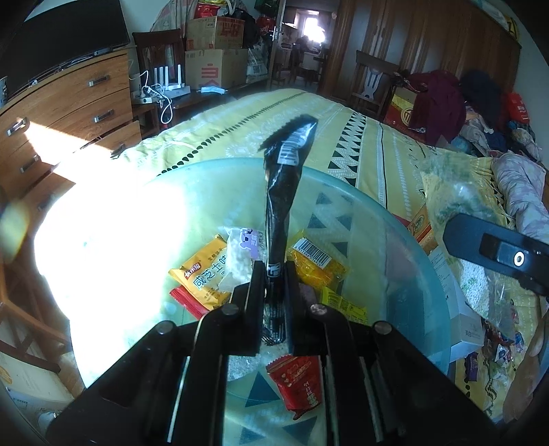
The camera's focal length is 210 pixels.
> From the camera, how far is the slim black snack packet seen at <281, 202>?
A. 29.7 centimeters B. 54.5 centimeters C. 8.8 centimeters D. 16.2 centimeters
C
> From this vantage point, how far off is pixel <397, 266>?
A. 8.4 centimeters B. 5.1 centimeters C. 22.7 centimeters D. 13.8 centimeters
C
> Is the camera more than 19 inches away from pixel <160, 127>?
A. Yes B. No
A
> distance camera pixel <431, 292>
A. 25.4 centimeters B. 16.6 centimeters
B
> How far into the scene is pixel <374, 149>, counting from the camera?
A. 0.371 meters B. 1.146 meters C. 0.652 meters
C
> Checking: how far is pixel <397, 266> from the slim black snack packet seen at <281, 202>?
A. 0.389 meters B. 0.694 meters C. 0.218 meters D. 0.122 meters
C
